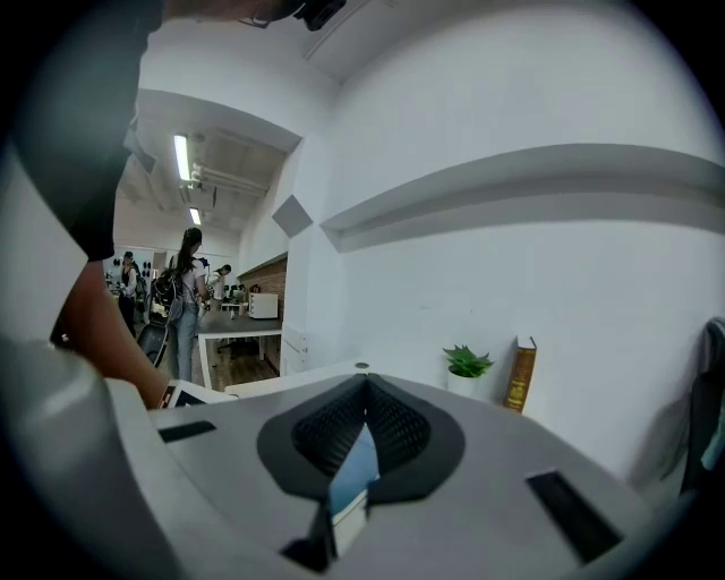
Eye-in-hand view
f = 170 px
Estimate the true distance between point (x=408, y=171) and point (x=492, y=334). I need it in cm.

Around 62.4 cm.

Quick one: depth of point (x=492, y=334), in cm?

Looks like 46.4 cm.

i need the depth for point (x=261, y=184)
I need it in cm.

The depth is 242.5 cm.

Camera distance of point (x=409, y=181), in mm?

That's 531 mm.

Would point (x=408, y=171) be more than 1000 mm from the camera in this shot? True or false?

false

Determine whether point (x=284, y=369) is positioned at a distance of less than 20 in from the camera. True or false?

false

